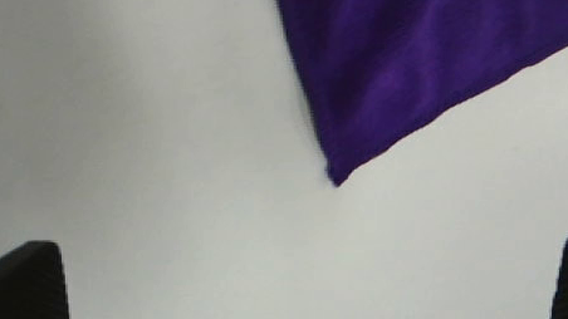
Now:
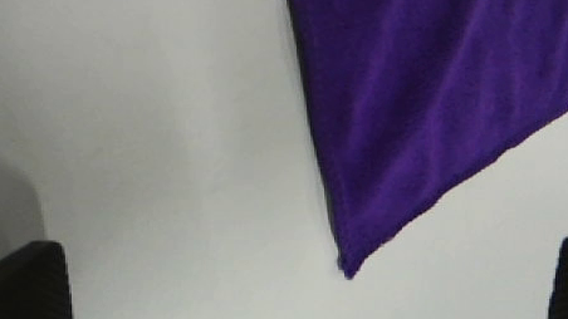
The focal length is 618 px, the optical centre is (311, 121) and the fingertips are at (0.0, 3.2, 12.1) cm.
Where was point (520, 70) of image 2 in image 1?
out of view
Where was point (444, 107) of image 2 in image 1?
[437, 23]
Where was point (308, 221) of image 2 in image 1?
[292, 132]
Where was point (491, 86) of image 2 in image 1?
[496, 2]
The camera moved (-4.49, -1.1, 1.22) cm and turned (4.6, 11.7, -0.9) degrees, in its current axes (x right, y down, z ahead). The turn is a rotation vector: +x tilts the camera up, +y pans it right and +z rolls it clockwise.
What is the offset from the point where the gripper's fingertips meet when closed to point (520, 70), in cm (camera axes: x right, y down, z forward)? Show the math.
Match in image 1: out of view, so can't triangulate
Estimated depth ≈ 23.6 cm
Right of the camera = (x - centre x) · depth / focal length = (520 - 311) · 23.6 / 618 = 8.0 cm
Down from the camera = (y - centre y) · depth / focal length = (70 - 121) · 23.6 / 618 = -1.9 cm
From the fingertips = (right, down, depth) - fingertips = (8.0, -1.9, 23.6) - (0.0, 3.2, 12.1) = (8.0, -5.1, 11.5) cm
Would the fingertips close on that exact spot? no
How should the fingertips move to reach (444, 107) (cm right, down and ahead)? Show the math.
Match in image 1: (437, 23)
Lens distortion: small
With the camera's turn undone = (437, 23) rotated by (-4.6, -11.7, 0.9) degrees = (310, 76)
Shift in x = 310 - 444 = -134 px
Pixels from centre = 310 - 311 = -1 px
Depth = (focal length · move right - pixels from centre · move ahead) / shift = (618 · (-4.49) - (-1) · 1.22) / (-134) = (-2774.82 - (-1.22)) / (-134) = -2773.6 / (-134) = 20.7 cm
Right of the camera = (x - centre x) · depth / focal length = (444 - 311) · 20.7 / 618 = 4.5 cm
Down from the camera = (y - centre y) · depth / focal length = (107 - 121) · 20.7 / 618 = -0.5 cm
From the fingertips = (right, down, depth) - fingertips = (4.5, -0.5, 20.7) - (0.0, 3.2, 12.1) = (4.5, -3.7, 8.6) cm
Would the fingertips close on that exact spot? no
